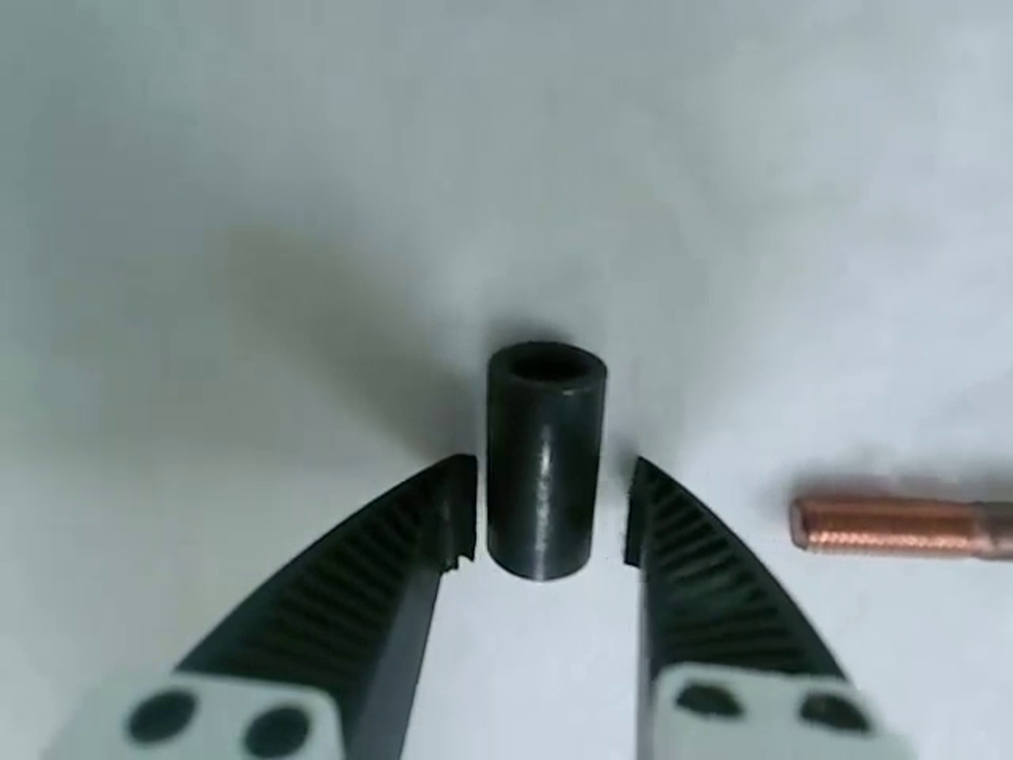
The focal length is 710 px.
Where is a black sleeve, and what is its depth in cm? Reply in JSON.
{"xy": [548, 445], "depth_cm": 11.0}
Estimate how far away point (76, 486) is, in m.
0.129
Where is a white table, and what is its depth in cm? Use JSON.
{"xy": [238, 192], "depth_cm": 10.5}
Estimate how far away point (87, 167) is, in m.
0.104
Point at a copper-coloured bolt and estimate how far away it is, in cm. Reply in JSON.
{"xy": [895, 524], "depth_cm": 12.1}
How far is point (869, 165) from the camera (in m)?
0.101
